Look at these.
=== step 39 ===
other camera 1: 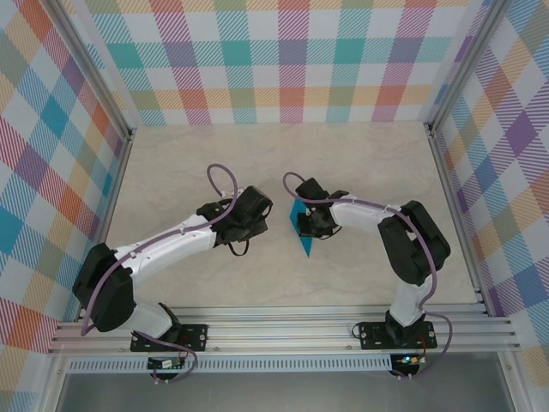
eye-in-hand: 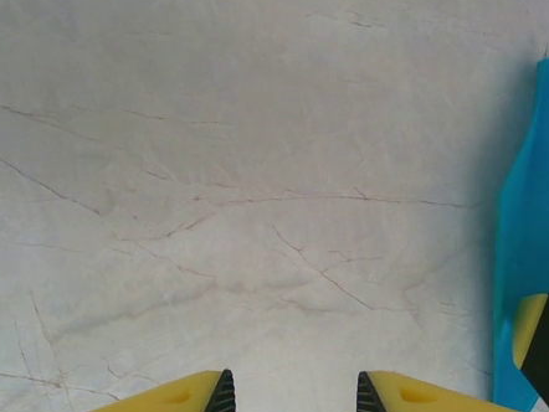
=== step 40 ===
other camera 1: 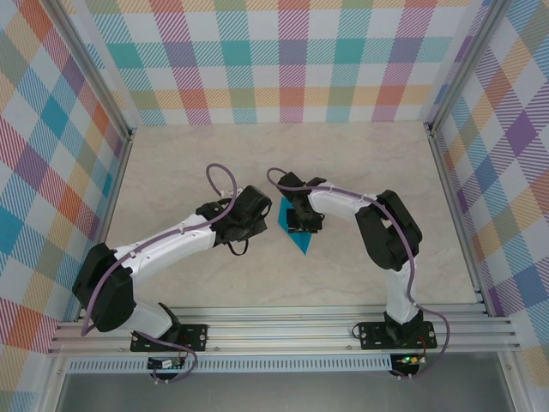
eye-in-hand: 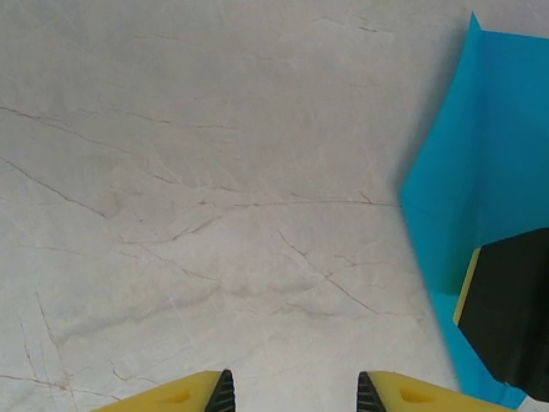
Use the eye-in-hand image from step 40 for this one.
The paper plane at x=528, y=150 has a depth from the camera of 243 millimetres.
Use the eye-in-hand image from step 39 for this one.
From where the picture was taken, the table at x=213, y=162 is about 206 millimetres away.
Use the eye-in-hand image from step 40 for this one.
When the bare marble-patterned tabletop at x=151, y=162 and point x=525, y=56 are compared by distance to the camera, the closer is the bare marble-patterned tabletop at x=151, y=162.
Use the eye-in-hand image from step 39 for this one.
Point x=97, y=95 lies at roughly 194 millimetres from the camera.
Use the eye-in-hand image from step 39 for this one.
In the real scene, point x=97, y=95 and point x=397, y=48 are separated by 137 millimetres, point to point.
